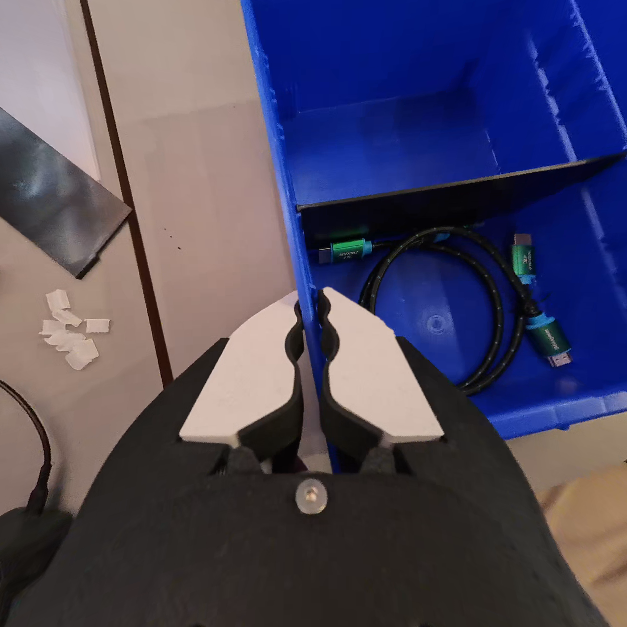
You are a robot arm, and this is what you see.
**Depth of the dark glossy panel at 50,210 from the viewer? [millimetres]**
About 227 mm.

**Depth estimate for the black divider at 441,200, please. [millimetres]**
About 161 mm.

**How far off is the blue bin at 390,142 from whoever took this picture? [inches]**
About 8.9 in.

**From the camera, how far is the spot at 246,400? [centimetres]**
About 7.1 cm.

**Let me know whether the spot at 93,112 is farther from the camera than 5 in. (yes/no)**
Yes.

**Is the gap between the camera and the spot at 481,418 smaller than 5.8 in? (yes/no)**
Yes.

